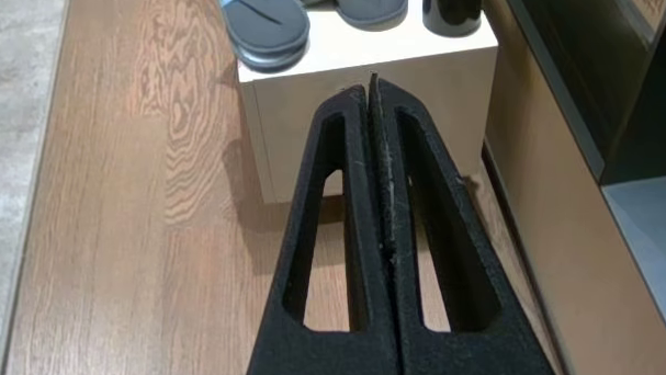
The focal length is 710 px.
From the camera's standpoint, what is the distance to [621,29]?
0.82 metres

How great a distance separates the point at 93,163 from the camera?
4.684 feet

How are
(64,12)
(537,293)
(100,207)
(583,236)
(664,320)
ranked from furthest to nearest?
(64,12) → (100,207) → (537,293) → (583,236) → (664,320)

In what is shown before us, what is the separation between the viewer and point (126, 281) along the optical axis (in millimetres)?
1259

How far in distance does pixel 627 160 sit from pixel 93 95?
1.14 metres

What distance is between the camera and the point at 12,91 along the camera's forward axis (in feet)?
5.13

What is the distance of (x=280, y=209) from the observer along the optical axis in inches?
51.62

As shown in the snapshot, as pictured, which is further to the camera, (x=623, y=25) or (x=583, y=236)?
(x=583, y=236)

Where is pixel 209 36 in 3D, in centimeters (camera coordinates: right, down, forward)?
(-30.5, -36.6, 165.6)

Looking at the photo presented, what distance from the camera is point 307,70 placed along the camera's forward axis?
100.0cm

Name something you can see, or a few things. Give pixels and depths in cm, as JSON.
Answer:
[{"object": "floor", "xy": [124, 234], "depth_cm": 131.8}]

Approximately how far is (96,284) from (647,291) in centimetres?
89.5

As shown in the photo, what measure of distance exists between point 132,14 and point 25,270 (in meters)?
0.74

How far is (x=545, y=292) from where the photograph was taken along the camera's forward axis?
114.6 cm

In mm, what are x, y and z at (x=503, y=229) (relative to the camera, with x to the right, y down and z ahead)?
(299, 72, 1285)

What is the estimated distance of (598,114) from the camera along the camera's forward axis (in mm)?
917

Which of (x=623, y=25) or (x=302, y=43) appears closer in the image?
(x=623, y=25)

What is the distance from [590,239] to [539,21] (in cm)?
32.9
